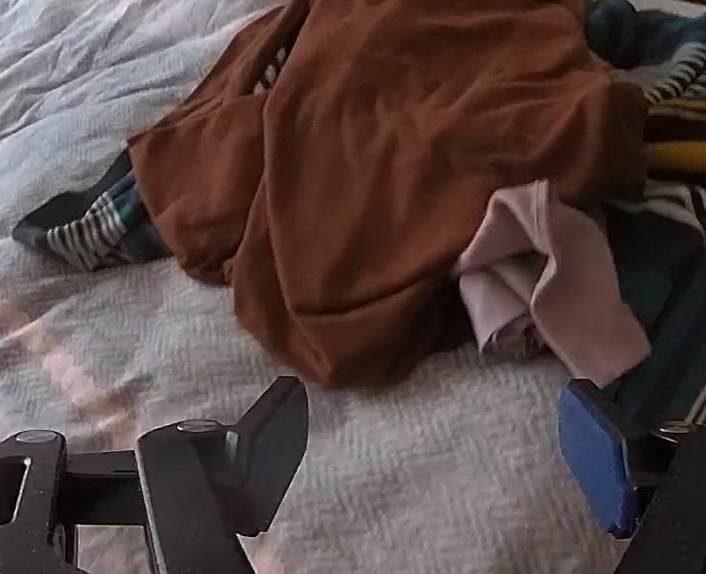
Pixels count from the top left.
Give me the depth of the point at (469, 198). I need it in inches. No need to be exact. Approximately 15in.
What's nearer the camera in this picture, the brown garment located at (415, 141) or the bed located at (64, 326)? Going with the brown garment.
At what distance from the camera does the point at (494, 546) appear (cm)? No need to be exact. Somewhere near 34cm.
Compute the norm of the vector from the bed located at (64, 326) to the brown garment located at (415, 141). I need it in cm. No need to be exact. It comes to 31cm.
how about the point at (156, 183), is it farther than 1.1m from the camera Nope.
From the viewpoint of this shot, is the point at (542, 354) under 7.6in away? Nope.
